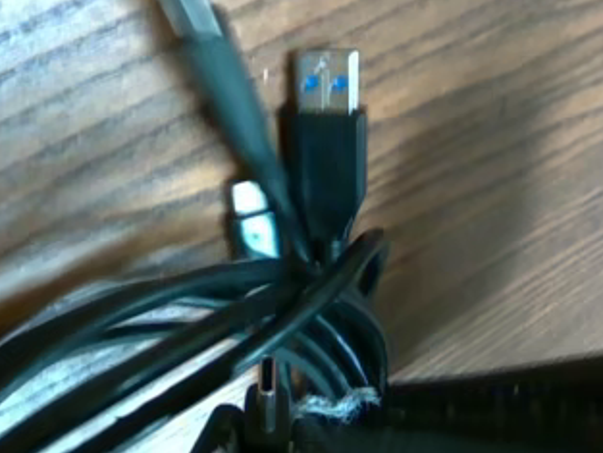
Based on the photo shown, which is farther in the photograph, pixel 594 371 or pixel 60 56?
pixel 594 371

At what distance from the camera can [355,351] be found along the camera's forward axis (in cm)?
15.5

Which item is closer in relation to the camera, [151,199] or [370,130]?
[151,199]

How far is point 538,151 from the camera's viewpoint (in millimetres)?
193

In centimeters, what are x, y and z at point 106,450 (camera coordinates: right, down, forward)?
(-4.2, 4.8, 13.4)

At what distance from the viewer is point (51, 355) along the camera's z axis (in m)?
0.121

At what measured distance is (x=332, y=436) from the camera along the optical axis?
15.6 centimetres

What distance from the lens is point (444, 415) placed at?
150mm

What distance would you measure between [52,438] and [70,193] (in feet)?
0.170

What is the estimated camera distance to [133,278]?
0.130m

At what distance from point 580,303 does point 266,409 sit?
18.8 centimetres

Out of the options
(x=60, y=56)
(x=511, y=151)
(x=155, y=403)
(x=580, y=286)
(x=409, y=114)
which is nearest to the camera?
(x=60, y=56)

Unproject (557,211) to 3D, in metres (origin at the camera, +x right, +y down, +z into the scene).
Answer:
(0.085, -0.005, 0.211)

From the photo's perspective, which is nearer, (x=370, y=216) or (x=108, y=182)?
(x=108, y=182)

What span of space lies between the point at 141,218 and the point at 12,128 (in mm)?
31

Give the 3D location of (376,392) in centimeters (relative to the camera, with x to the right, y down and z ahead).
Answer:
(1.9, 4.2, 15.9)

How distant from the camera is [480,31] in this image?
0.161 metres

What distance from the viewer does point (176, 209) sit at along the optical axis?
0.130m

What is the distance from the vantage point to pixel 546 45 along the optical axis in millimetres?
177

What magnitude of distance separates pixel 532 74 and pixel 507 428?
0.098 metres

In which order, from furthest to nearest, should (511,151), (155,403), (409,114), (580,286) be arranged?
1. (580,286)
2. (511,151)
3. (409,114)
4. (155,403)

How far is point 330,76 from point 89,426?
0.305 feet

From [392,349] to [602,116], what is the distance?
0.338ft
